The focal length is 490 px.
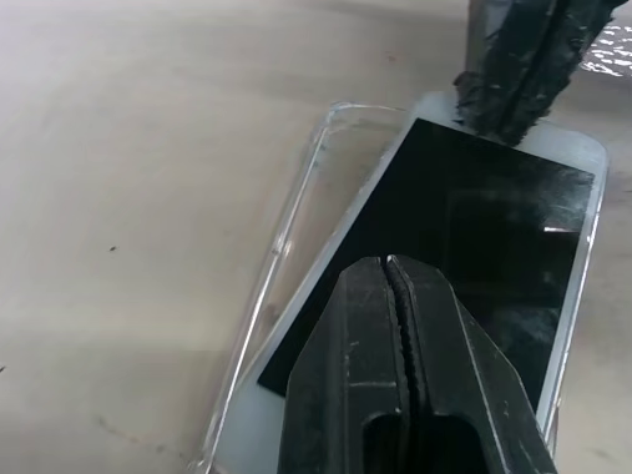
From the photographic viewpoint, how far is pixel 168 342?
0.103 m

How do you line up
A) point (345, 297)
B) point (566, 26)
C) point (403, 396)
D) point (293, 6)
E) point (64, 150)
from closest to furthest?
point (403, 396) → point (345, 297) → point (566, 26) → point (64, 150) → point (293, 6)

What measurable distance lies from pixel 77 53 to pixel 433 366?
156mm

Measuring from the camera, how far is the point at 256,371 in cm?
9.8

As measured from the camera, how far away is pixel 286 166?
0.137m

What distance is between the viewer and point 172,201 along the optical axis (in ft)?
0.418

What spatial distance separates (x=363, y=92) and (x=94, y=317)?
102 mm

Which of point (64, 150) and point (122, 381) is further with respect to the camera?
point (64, 150)

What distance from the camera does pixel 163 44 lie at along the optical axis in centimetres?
16.8

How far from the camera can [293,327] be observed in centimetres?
10.4

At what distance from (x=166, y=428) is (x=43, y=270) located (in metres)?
0.049

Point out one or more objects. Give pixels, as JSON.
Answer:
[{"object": "white smartphone", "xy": [475, 232]}, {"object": "clear plastic phone case", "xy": [294, 200]}]

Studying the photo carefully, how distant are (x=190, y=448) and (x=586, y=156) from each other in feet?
0.412

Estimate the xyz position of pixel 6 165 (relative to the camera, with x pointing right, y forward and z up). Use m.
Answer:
(-0.082, 0.133, 0.019)

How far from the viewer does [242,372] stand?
0.099 metres

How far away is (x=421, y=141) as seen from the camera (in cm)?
13.6

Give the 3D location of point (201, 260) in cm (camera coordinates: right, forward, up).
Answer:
(-2.7, 11.6, -0.5)

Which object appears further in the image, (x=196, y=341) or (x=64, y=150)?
(x=64, y=150)
